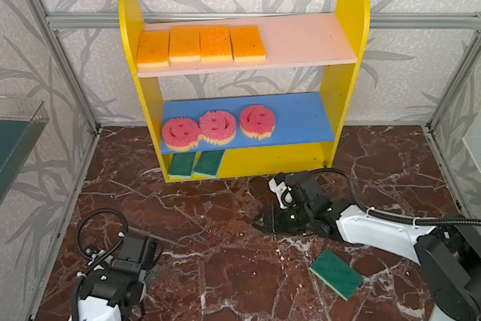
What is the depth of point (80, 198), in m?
1.05
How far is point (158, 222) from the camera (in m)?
1.00
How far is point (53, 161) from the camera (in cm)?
103.9
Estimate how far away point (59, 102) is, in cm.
108.2
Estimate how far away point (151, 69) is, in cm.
78.0
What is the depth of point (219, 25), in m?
0.85
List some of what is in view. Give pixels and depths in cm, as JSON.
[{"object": "green sponge", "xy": [207, 163], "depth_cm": 109.7}, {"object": "green sponge near shelf", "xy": [181, 165], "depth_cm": 109.2}, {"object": "green pad in clear bin", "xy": [8, 145], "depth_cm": 68.3}]
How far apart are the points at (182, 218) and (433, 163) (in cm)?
80.2
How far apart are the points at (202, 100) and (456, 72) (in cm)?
81.0
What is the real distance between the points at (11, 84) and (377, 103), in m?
1.08
